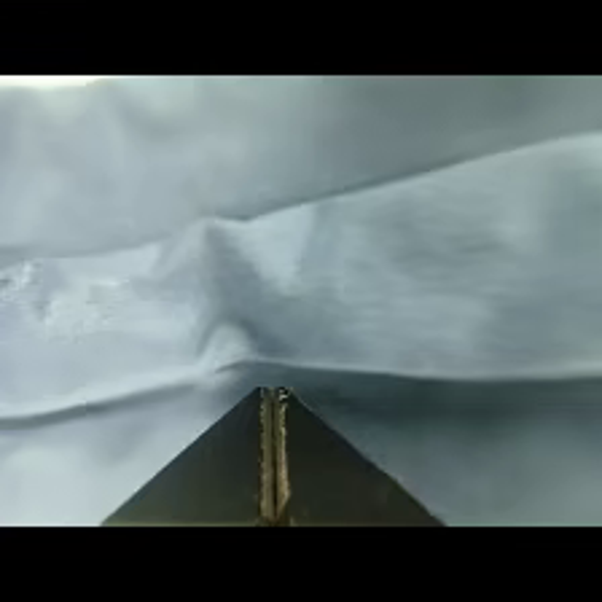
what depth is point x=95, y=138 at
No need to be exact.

19 cm.

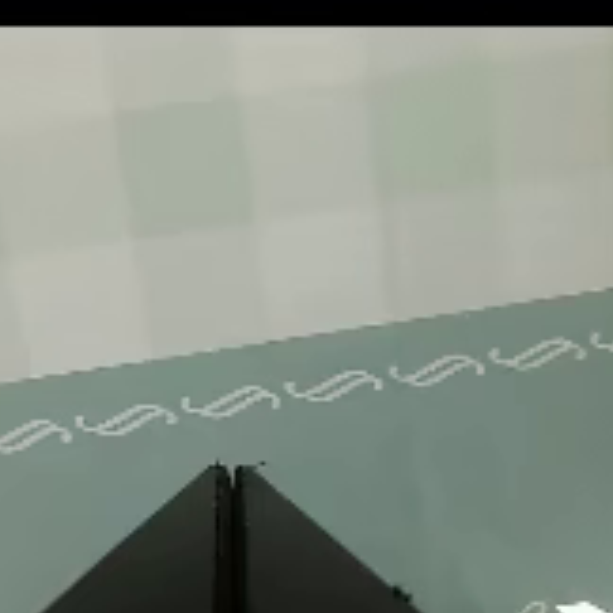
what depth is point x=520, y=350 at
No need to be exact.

31 cm.

